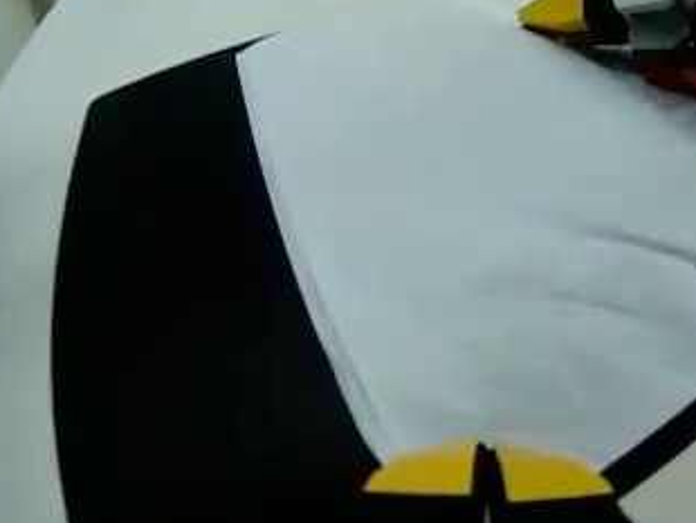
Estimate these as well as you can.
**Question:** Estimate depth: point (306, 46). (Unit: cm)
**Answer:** Around 27.7 cm.

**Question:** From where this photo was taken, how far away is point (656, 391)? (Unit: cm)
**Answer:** Point (656, 391) sits about 11.6 cm away.

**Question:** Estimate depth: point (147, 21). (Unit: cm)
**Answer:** The camera is 36.9 cm from point (147, 21).

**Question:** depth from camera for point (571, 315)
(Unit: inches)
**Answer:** Close to 5.4 in.

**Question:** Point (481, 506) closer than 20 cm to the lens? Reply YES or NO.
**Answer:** YES

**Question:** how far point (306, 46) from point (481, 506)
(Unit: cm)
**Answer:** About 27.0 cm, straight-line.

